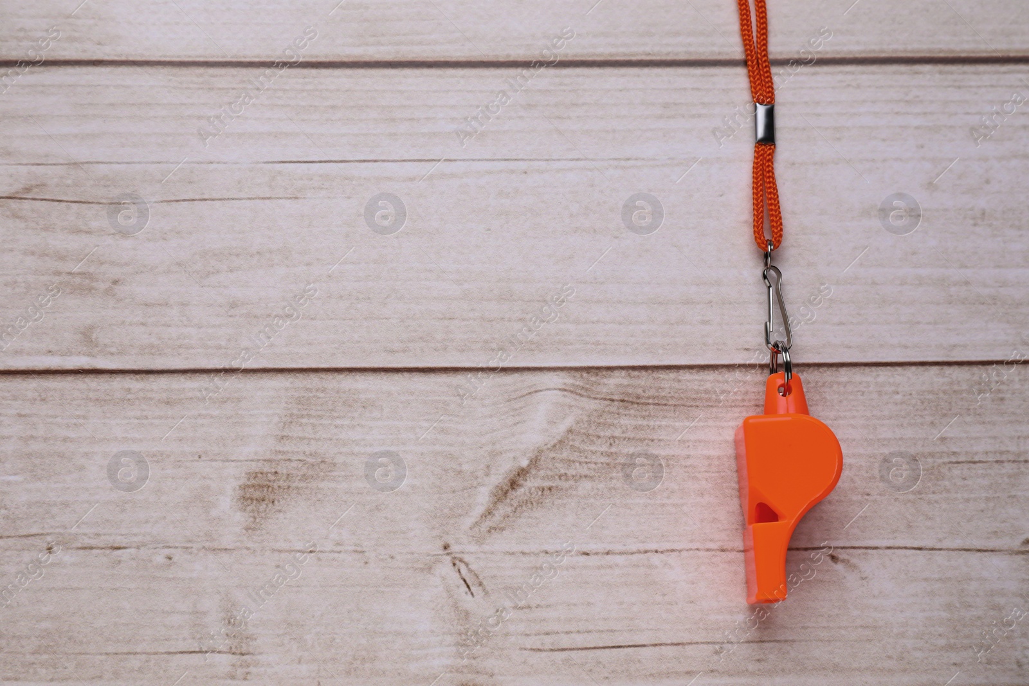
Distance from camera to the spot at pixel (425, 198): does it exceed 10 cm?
Yep.
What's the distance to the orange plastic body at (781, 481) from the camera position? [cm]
21.5 cm.
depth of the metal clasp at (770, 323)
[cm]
23.2 cm.
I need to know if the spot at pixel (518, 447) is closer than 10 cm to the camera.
Nope.
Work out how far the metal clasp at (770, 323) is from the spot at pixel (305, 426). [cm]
12.4 cm.
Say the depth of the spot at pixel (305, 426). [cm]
23.3 cm.
